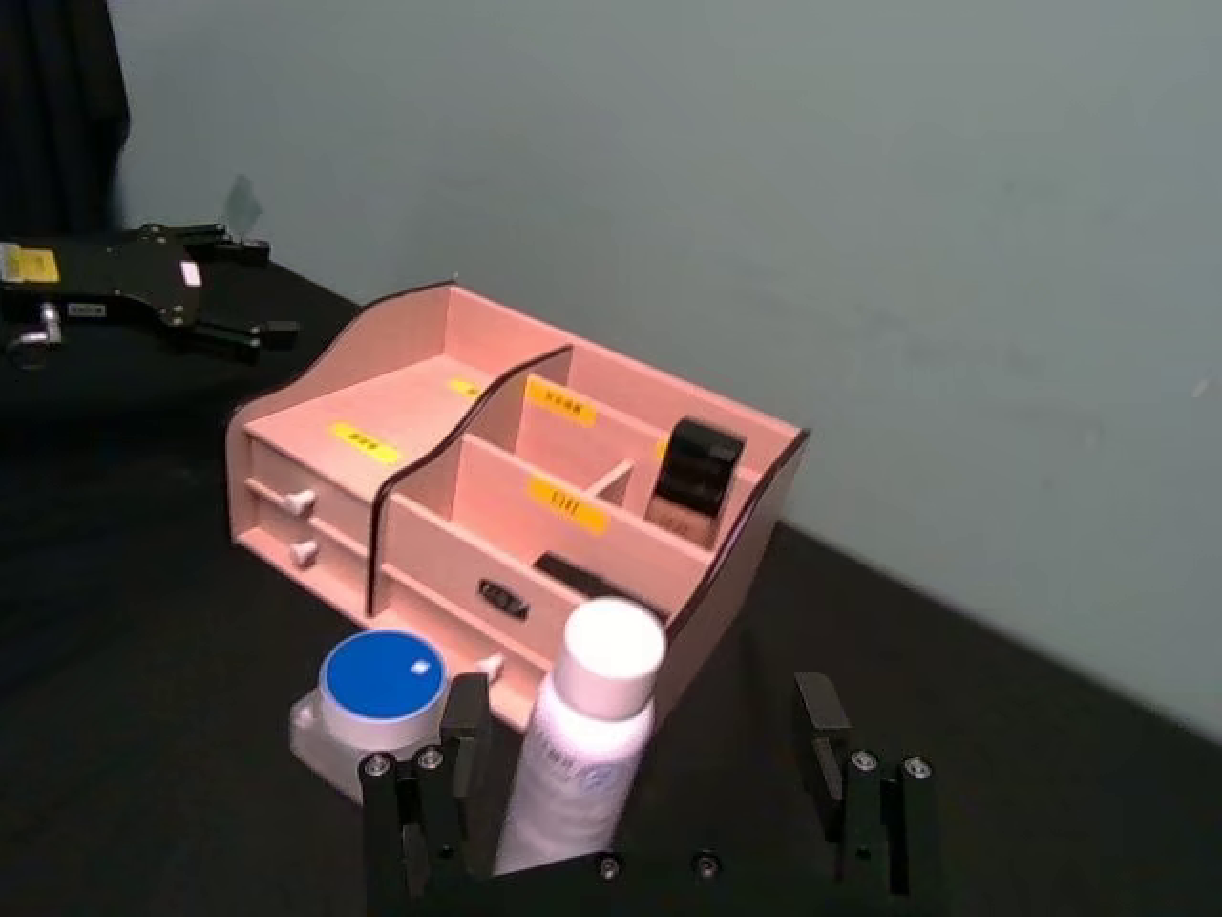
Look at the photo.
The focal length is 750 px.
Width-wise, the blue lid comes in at 0.052 m.
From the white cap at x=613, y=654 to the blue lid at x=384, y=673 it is 0.132 m.
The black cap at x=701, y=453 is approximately 0.035 m in width.
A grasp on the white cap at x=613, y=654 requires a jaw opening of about 0.032 m.
